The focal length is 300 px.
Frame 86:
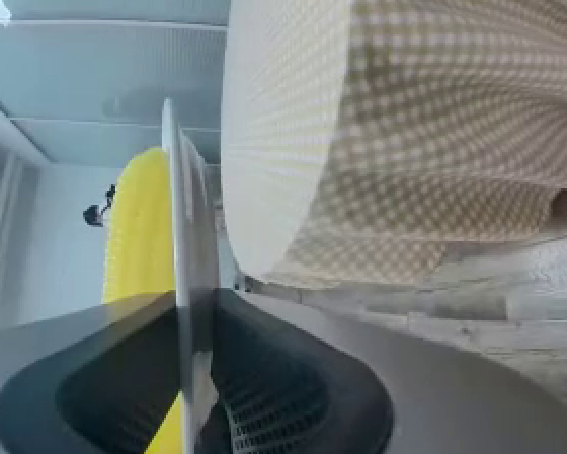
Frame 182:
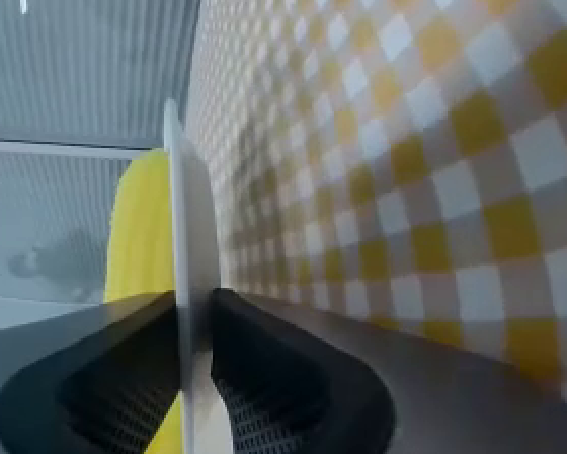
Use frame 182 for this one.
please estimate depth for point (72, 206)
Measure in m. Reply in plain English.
Relative to the camera, point (72, 206) sits at a depth of 0.75 metres.
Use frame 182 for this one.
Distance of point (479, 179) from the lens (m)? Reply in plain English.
Measured from the camera, point (479, 179) is 0.06 metres away.
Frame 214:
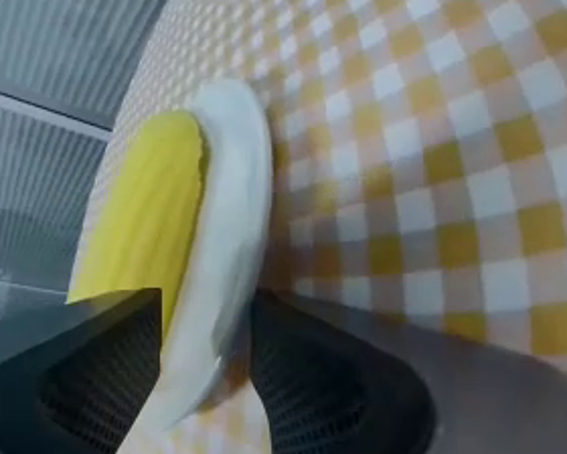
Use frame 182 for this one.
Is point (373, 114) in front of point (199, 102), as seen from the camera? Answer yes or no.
Yes
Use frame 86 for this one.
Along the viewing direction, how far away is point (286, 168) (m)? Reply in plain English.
Point (286, 168) appears at a camera distance of 0.43 metres.
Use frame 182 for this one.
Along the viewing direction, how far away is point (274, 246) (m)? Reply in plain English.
From where the picture was taken, point (274, 246) is about 0.15 metres away.
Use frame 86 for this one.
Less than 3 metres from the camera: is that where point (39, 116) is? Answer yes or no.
Yes
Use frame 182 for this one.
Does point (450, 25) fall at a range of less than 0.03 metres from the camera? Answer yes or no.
No
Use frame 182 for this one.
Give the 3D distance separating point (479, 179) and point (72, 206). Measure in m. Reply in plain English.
Between point (479, 179) and point (72, 206), the distance is 0.94 metres.
